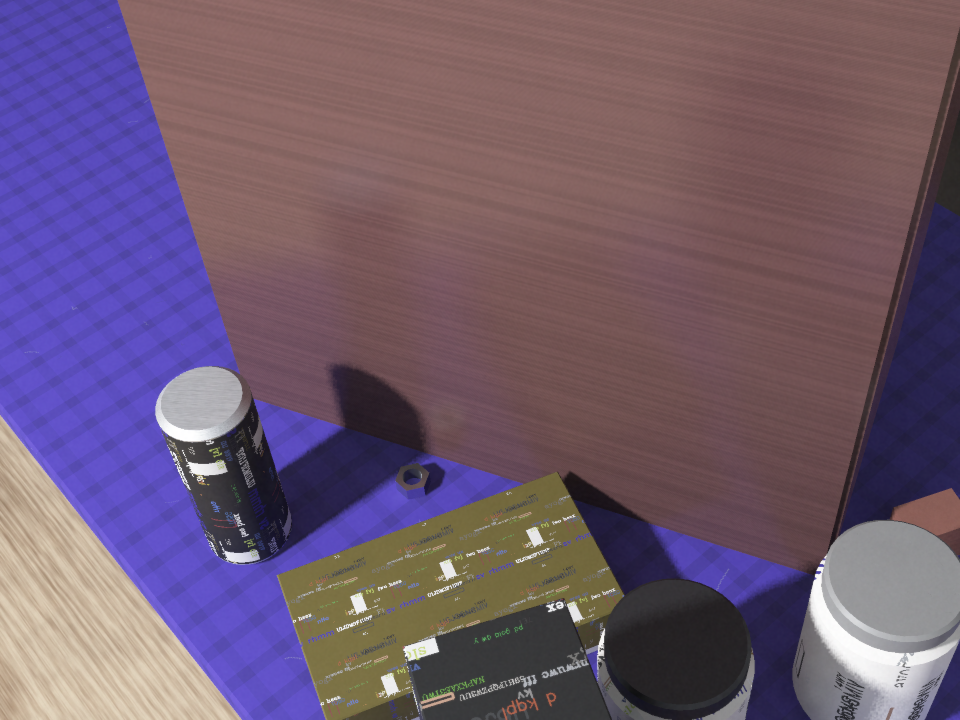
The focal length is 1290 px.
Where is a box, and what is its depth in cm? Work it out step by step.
Position in the image: (442, 591)
Opposite edges: (306, 662), (601, 553)
Span in pixels = √((601 − 306)² + (662 − 553)²) = 314 px
Actual span ≈ 17.6 cm
Depth = focal length × actual span / span in pixels = 1290 × 17.6 / 314 = 72.3 cm
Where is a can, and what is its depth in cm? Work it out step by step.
Position in the image: (225, 463)
Opposite edges: (182, 480), (269, 450)
Span in pixels = √((269 − 182)² + (480 − 450)²) = 92 px
Actual span ≈ 5.1 cm
Depth = focal length × actual span / span in pixels = 1290 × 5.1 / 92 = 71.5 cm
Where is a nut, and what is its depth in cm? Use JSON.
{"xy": [415, 488], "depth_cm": 81.1}
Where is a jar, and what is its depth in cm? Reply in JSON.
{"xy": [879, 625], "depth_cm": 61.1}
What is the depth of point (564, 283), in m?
0.66
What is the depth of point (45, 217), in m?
1.02
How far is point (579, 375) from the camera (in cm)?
71.4
